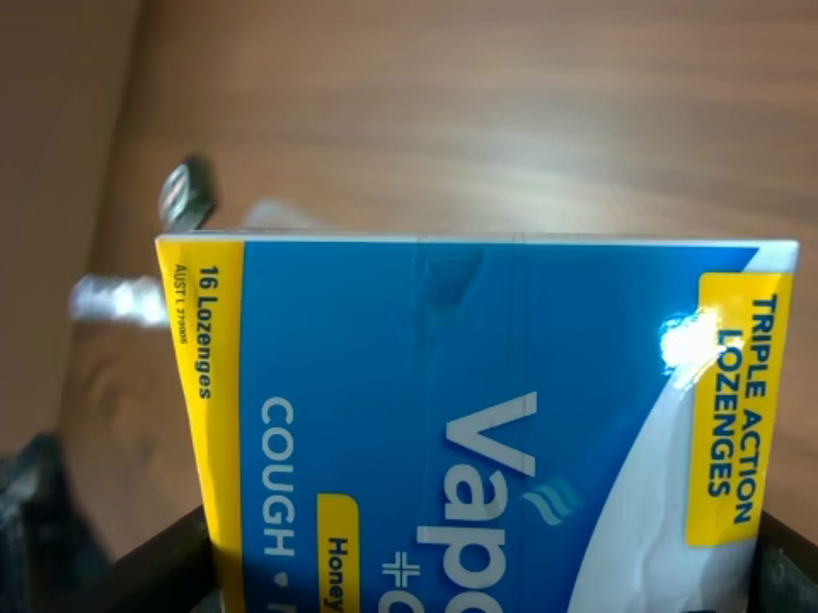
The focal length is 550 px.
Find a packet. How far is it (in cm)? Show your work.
Location: (484, 402)
Edges: (190, 421), (770, 429)
Size in pixels = sqrt((770 - 190)^2 + (429 - 421)^2) = 580 px
True size: about 7.3 cm
Distance from the camera = focal length * true size / size in pixels = 550 * 7.3 / 580 = 6.9 cm
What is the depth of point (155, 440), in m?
0.618
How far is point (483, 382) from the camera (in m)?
0.069
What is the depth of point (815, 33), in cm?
25.9
